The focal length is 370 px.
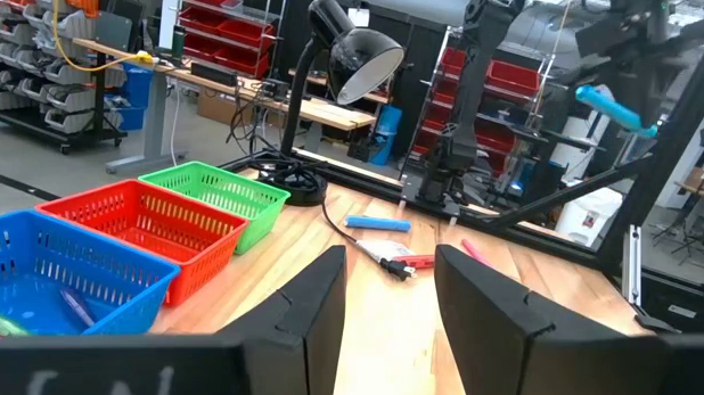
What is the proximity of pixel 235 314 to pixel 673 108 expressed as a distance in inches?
30.16

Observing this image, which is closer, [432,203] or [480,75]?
[480,75]

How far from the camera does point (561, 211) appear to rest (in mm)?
3766

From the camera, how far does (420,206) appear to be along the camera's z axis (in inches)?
29.43

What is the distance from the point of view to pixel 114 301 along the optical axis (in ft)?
1.04

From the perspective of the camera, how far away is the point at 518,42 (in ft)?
14.16

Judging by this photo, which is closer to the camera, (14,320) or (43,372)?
(43,372)

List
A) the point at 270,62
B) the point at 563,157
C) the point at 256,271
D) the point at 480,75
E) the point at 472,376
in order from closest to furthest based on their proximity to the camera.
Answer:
1. the point at 472,376
2. the point at 256,271
3. the point at 480,75
4. the point at 563,157
5. the point at 270,62

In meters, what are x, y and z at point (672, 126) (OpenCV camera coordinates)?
(0.554, -0.122, 0.619)

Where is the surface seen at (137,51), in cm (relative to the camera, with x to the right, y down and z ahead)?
(-134.5, -91.4, 232.6)

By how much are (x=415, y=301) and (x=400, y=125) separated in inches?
175.04

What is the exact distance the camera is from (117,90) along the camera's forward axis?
3130 mm

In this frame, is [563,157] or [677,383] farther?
[563,157]

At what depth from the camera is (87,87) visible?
8.421 ft

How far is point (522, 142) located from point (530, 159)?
0.21 metres

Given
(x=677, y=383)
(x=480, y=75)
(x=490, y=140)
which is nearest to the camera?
(x=677, y=383)

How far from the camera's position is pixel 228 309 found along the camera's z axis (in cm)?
35.0

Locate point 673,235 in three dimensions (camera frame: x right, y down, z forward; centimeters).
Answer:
(430.2, 50.3, 477.9)

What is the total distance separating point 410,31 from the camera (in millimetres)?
4577

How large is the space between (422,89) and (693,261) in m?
3.82

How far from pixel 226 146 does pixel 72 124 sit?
1226 mm

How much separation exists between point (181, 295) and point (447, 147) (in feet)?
1.77

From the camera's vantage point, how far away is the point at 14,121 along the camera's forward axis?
2.55 m
